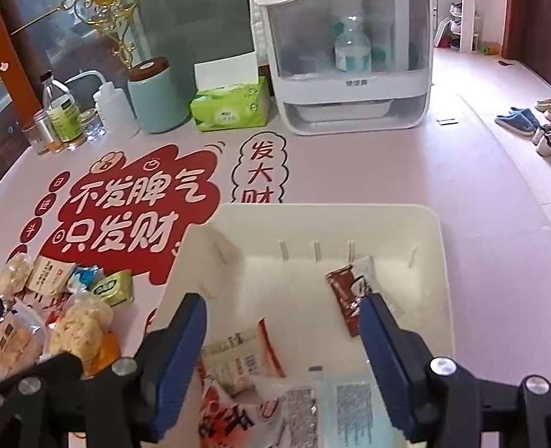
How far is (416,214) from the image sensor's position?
31.2cm

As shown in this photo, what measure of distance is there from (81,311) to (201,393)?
6.61 inches

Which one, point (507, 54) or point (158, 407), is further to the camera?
point (507, 54)

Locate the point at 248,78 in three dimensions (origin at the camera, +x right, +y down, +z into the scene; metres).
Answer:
(-0.051, -0.269, 0.587)

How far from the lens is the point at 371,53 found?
1.462 feet

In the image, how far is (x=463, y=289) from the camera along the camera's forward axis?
333 millimetres

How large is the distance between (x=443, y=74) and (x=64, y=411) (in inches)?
109.02

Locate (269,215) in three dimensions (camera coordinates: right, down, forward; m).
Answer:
(-0.007, -0.008, 0.350)

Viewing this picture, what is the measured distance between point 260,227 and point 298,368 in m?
0.15

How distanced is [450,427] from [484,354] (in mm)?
297

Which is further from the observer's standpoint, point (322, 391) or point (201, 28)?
point (201, 28)

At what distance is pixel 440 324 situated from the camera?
0.25m

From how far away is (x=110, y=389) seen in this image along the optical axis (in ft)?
0.23

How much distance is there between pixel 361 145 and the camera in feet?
1.73

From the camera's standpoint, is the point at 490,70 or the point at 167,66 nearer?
the point at 167,66

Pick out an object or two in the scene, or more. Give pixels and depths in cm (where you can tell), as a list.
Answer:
- flat clear bag [331,435]
- red-and-white pouch [226,427]: 21.6 cm
- white lidded cabinet [348,45]: 44.5 cm
- white bin [440,268]: 26.9 cm
- dark red packet [345,293]: 34.2 cm

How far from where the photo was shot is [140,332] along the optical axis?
1.195 feet

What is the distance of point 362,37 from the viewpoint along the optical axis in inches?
17.12
